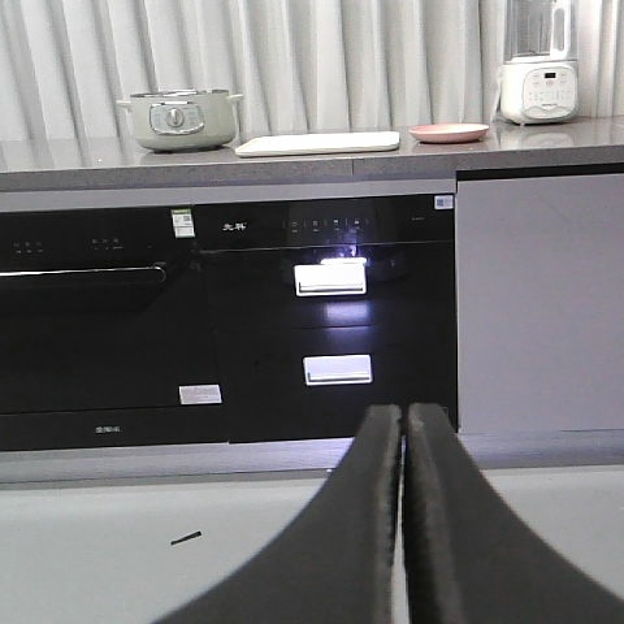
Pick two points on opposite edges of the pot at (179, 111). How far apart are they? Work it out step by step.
True span ~ 13.2 cm
Edges: (178, 91), (182, 148)
Span in the image = sqrt((182 - 178)**2 + (148 - 91)**2) = 57 px
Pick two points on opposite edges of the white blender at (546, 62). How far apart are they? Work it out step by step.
True span ~ 19.3 cm
Edges: (505, 62), (576, 62)
Span in the image = 576 - 505 = 71 px
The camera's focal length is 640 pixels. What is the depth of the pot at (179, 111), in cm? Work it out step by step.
Distance = focal length * true span / span in the image = 640 * 13.2 / 57 = 148.2 cm
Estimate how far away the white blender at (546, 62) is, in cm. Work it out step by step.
Distance = focal length * true span / span in the image = 640 * 19.3 / 71 = 174.0 cm
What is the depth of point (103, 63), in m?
1.97
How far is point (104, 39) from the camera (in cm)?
196.3
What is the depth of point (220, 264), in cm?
149.9
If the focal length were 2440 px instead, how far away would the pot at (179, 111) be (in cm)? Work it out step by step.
Distance = focal length * true span / span in the image = 2440 * 13.2 / 57 = 565.1 cm
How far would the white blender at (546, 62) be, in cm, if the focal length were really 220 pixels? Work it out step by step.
Distance = focal length * true span / span in the image = 220 * 19.3 / 71 = 59.8 cm
